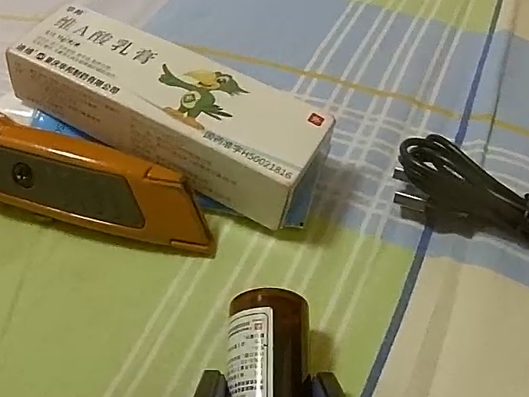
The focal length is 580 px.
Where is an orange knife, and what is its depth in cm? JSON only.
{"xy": [61, 177], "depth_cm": 20.0}
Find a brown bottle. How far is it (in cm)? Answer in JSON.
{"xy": [265, 371], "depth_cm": 13.3}
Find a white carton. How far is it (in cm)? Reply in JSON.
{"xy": [170, 117], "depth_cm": 19.0}
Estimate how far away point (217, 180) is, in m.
0.198
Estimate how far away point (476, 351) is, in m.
0.173
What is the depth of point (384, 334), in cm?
18.1
